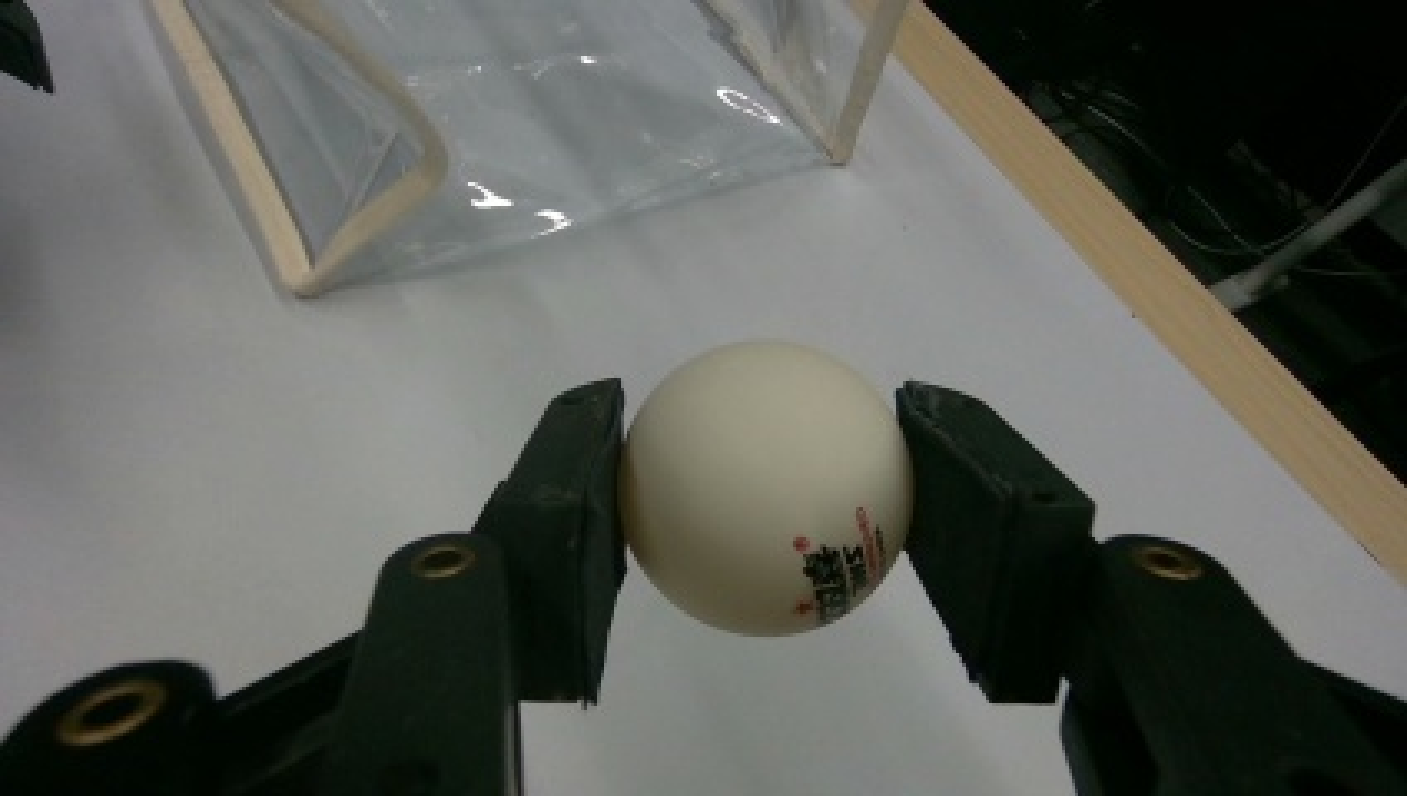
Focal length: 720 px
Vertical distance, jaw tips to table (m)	0.12
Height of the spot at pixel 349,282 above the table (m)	0.00
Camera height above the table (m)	0.22
